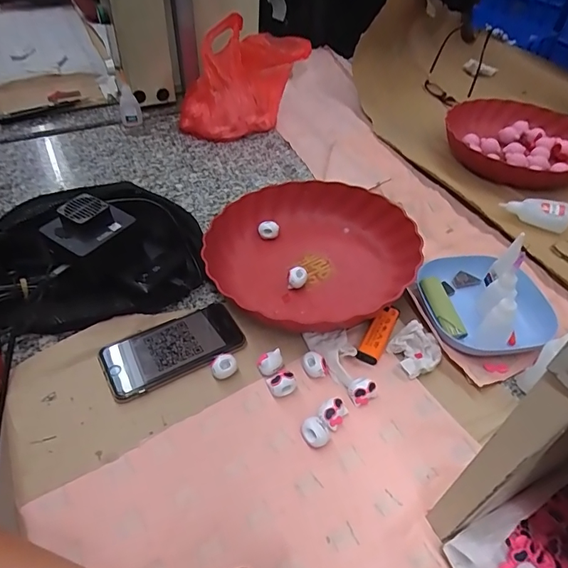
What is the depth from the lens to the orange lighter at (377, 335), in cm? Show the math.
Opposite edges: (392, 306), (364, 362)
Real size across the line of sight ≈ 6.7 cm
Size in the image = √((392 - 364)² + (362 - 306)²) = 63 px
Focal length ≈ 450 px
Distance from the camera = focal length × real size / size in the image = 450 × 6.7 / 63 = 47.9 cm
